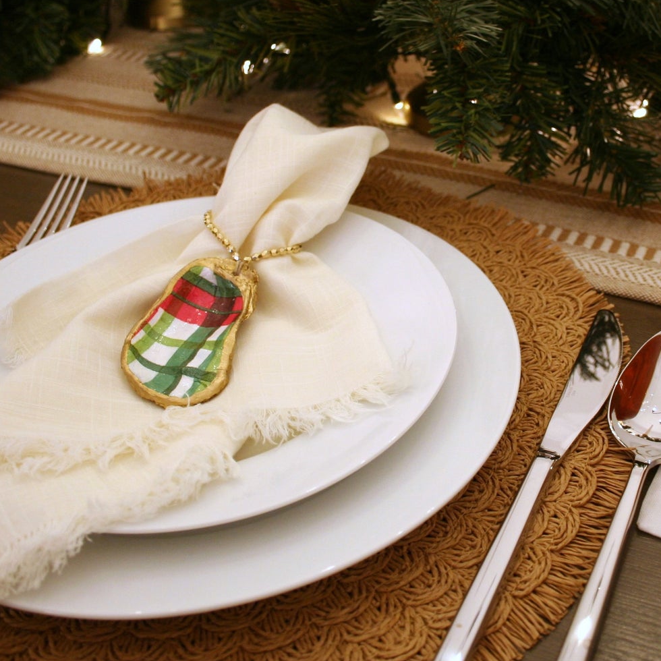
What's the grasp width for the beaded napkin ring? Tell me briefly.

I'd say 38 mm.

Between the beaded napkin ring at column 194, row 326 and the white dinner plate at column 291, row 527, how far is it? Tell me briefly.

Looks like 100 mm.

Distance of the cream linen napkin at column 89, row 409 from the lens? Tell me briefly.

About 408 mm.

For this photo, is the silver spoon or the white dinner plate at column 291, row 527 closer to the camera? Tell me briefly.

The white dinner plate is nearer.

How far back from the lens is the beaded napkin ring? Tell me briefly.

Estimated at 444 mm.

